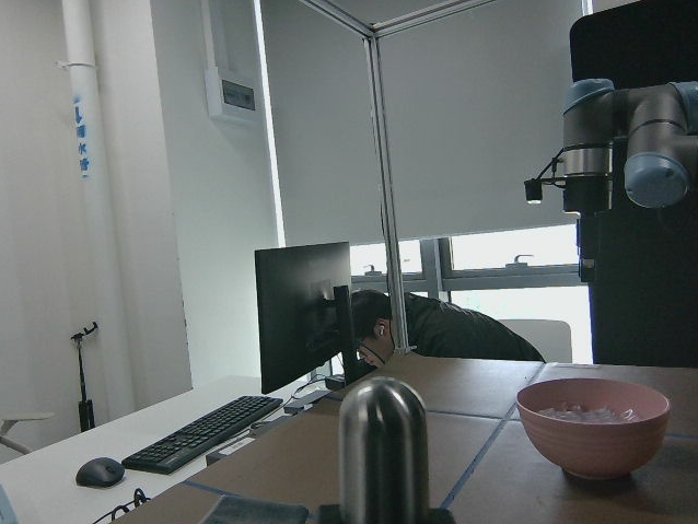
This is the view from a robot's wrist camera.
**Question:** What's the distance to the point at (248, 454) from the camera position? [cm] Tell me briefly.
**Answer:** Looks like 87 centimetres.

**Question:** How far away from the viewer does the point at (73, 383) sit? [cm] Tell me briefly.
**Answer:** The point at (73, 383) sits about 256 centimetres away.

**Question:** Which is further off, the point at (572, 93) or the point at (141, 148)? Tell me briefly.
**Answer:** The farther one is the point at (141, 148).

